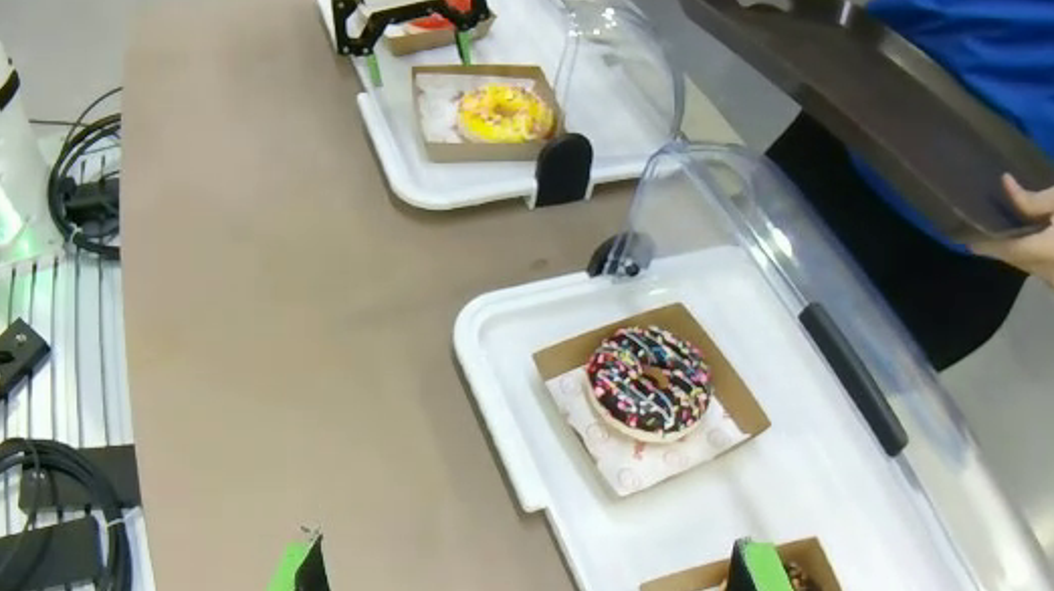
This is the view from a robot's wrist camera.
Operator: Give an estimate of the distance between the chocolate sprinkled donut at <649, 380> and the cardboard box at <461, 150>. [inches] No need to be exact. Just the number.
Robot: 12
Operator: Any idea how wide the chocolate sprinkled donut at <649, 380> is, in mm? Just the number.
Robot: 91
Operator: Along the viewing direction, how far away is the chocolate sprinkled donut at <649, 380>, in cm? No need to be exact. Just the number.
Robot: 53
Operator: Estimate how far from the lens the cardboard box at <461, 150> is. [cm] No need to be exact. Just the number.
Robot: 68
